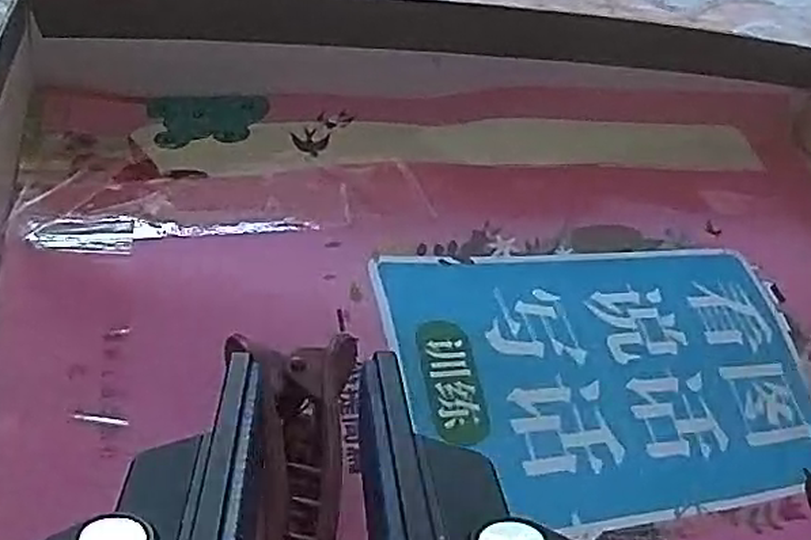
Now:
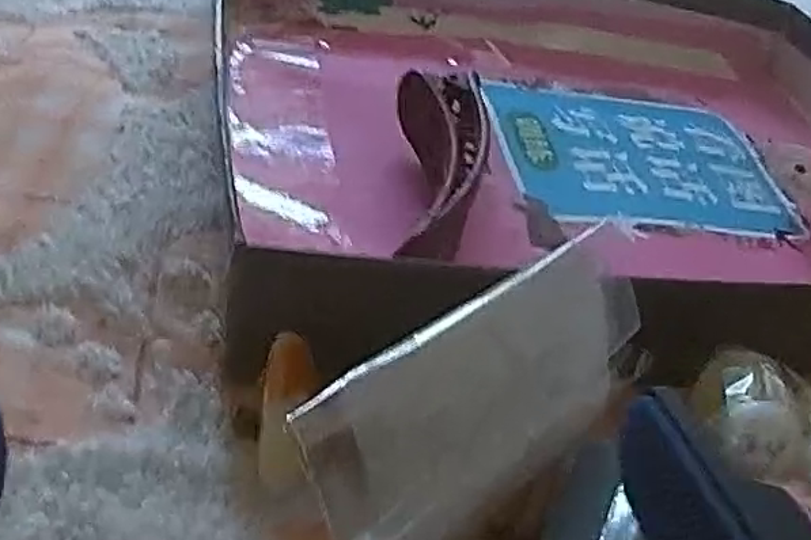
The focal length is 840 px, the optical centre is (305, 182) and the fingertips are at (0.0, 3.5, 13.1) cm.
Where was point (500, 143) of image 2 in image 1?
[401, 408]
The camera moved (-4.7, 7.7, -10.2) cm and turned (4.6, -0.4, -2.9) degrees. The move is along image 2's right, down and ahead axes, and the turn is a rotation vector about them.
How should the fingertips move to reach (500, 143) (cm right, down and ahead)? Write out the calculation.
In image 1: (401, 408)
Lens distortion: small
Corrected for the turn = (401, 408) rotated by (-4.6, 0.4, 2.9) degrees = (396, 487)
Parallax in y = 487 - 143 = 344 px
Pixels from centre = 487 - 182 = 305 px
Depth = (focal length * move down - pixels from centre * move ahead) / parallax = (840 * 7.7 - 305 * (-10.2)) / 344 = (6468 - (-3111)) / 344 = 9579 / 344 = 27.8 cm
Right of the camera = (x - centre x) * depth / focal length = (500 - 305) * 27.8 / 840 = 6.5 cm
Down from the camera = (y - centre y) * depth / focal length = (143 - 182) * 27.8 / 840 = -1.3 cm
Offset = (right, down, depth) - fingertips = (6.5, -1.3, 27.8) - (0.0, 3.5, 13.1) = (6.5, -4.8, 14.7) cm
Between the fingers? no
